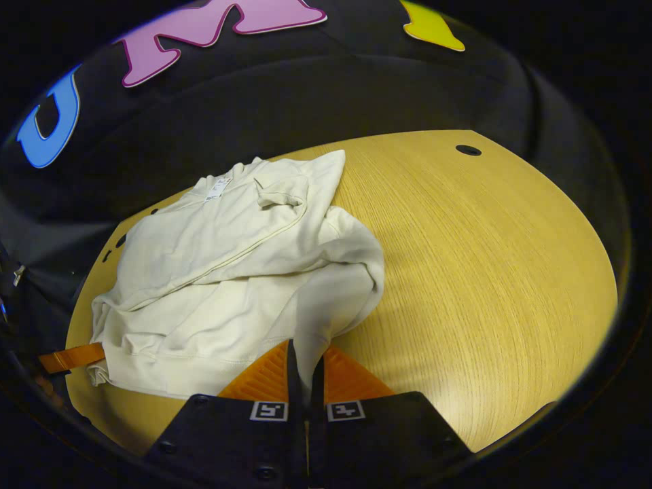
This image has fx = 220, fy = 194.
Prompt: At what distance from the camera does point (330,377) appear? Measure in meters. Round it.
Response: 0.09 meters

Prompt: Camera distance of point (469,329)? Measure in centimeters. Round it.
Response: 14 centimeters

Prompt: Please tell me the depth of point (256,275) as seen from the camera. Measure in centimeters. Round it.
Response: 22 centimeters

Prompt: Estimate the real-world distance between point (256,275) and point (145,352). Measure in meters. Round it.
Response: 0.19 meters

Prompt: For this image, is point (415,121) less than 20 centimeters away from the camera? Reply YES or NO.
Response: NO

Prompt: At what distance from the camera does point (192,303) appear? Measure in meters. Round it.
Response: 0.21 meters

